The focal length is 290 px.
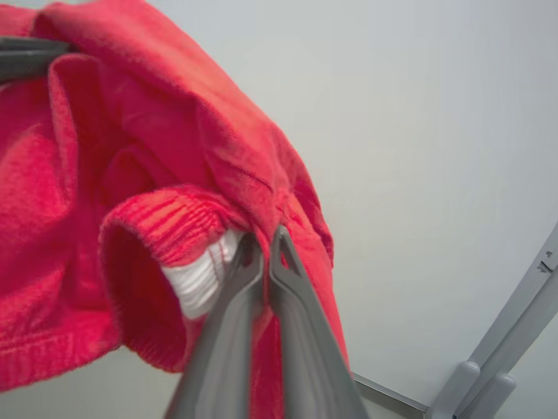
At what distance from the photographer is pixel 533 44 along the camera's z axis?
17.91 inches

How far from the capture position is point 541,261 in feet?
1.730

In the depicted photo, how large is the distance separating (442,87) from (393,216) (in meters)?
0.244

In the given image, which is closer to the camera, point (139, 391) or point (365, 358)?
point (139, 391)

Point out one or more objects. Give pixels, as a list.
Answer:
- white cuff [193,284]

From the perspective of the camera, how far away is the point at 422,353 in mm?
615

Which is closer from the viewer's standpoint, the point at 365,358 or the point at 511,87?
the point at 511,87

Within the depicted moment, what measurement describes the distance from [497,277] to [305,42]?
0.567 metres

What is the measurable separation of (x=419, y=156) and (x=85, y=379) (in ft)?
2.588

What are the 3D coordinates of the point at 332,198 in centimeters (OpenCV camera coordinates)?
(11.0, -2.2, 60.7)

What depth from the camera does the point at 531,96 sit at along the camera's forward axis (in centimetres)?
47.5

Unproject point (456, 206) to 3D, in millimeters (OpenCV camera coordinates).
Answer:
(325, -5, 546)

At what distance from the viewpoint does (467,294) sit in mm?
568

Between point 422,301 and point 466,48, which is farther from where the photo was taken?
point 422,301

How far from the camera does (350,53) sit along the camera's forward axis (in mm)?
530

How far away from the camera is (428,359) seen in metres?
0.614

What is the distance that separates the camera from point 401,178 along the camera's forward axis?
0.561 m

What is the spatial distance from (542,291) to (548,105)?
32.6 cm
